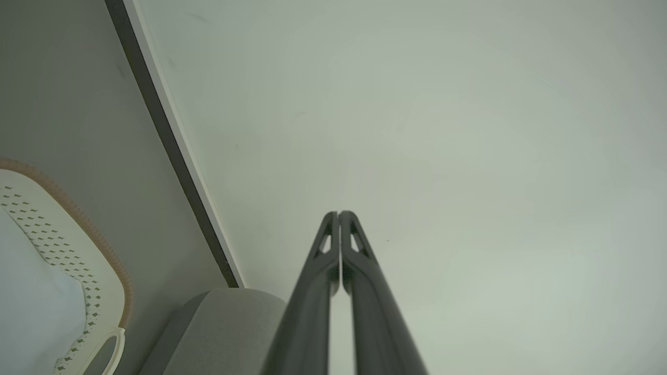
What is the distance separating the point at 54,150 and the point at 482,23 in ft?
2.460

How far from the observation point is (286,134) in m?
0.604

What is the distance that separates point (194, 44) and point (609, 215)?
106.9cm

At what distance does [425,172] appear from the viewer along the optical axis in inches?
24.50

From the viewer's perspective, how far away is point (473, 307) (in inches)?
34.92

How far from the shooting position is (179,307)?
0.677 meters

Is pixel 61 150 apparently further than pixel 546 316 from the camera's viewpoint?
No

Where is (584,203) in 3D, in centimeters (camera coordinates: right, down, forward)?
(63.8, 5.7, 61.5)

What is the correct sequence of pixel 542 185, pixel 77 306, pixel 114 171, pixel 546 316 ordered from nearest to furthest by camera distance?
pixel 77 306
pixel 114 171
pixel 542 185
pixel 546 316

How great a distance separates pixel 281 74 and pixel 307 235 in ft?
1.519

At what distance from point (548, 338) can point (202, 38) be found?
149.3cm

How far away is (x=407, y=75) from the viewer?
505 millimetres

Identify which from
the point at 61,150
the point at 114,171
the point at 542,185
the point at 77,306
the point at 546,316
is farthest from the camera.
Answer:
the point at 546,316

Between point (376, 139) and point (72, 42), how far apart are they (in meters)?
0.587

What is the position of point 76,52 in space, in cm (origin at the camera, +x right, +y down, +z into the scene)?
(-43.4, -22.0, 42.0)

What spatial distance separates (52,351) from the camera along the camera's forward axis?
0.319 m

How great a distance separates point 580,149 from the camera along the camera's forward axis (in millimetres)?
544

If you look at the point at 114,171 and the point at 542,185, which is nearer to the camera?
the point at 114,171

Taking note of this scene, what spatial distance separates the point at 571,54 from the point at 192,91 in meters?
0.767

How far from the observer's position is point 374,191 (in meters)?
0.669

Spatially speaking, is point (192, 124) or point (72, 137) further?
point (192, 124)

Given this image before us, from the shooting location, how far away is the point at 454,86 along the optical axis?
50.8cm

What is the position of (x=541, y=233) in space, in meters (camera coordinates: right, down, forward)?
(0.578, 0.145, 0.681)
